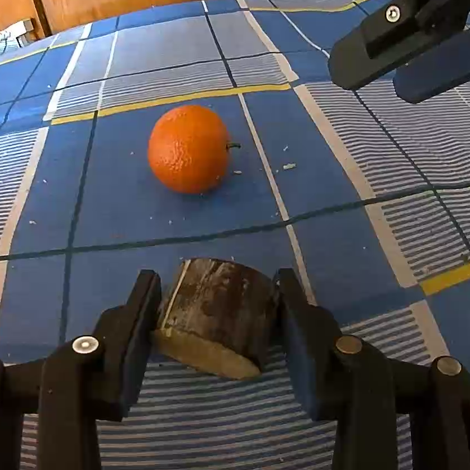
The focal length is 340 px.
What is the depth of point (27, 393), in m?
0.060
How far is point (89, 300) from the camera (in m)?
0.123
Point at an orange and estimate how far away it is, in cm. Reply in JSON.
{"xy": [188, 148], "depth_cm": 13.8}
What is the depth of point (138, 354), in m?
0.080
